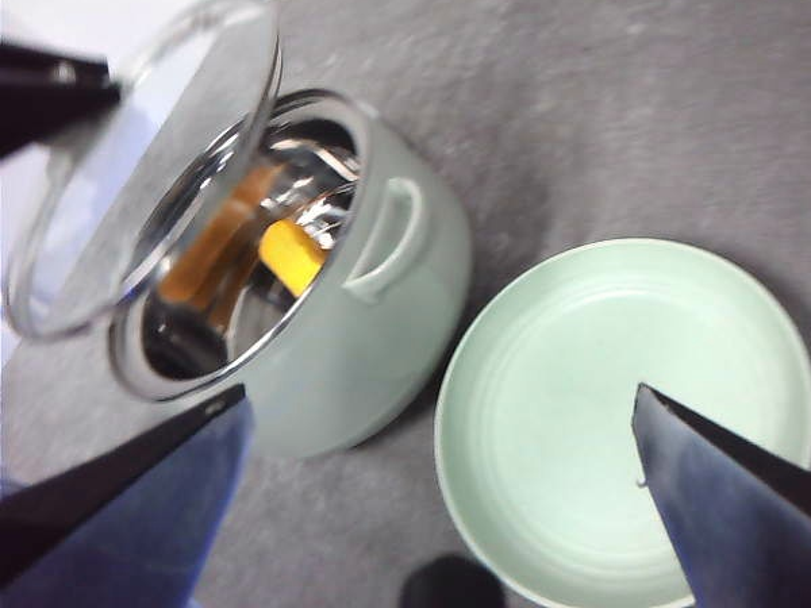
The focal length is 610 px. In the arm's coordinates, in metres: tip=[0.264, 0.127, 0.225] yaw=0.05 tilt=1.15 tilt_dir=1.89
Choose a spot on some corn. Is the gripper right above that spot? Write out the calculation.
Corn: pixel (291, 256)
Where the gripper would land: (679, 605)
Offset right in the image ≈ -0.195 m
Offset up in the image ≈ 0.228 m
Image right, in the arm's axes = (cos(yaw), sin(yaw)) = (cos(0.05), sin(0.05)) = (0.999, 0.050)
Image up, in the arm's axes = (-sin(yaw), cos(yaw)) = (-0.050, 0.999)
Move = offset right × image right + offset up × image up = -0.195 × (0.999, 0.050) + 0.228 × (-0.050, 0.999) = (-0.206, 0.218) m
Goal = tip + move = (0.264, 0.127) + (-0.206, 0.218) = (0.058, 0.345) m
Distance to move = √((-0.206)² + 0.218²) = 0.300 m
Lined up (within 0.02 m)? 0.300 ≥ 0.02, so no
